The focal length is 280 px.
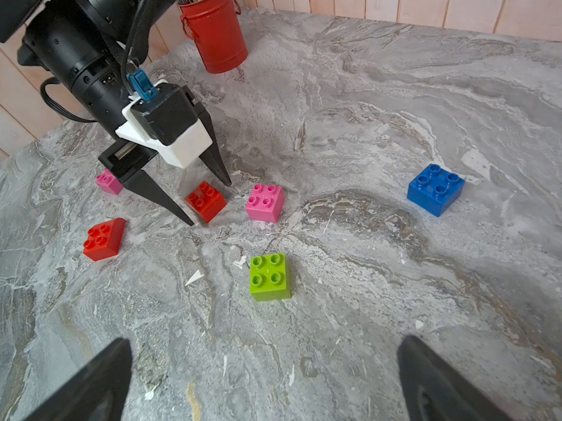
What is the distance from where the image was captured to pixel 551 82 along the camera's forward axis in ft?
1.031

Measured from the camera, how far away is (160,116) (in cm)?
18.5

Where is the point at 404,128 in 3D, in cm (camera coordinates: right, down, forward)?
(14.4, -9.1, 33.0)

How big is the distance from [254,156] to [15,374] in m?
0.331

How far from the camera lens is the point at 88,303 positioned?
0.977 feet

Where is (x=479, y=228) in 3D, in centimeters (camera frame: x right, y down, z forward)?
(16.7, 1.3, 24.5)

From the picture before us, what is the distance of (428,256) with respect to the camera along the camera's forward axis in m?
0.242

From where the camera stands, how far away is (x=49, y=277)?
33.3 cm

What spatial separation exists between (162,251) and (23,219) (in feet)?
0.947

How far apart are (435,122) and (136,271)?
1.227 ft

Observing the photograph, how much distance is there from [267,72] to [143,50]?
0.280 m

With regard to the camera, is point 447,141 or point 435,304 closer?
point 435,304

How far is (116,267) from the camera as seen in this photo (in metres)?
0.316

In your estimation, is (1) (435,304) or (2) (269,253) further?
(2) (269,253)

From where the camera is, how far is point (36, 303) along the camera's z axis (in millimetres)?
316

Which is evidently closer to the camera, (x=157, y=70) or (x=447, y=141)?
(x=447, y=141)

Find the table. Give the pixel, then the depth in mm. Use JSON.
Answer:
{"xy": [444, 78], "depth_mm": 361}

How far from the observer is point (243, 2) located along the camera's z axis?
0.719 m
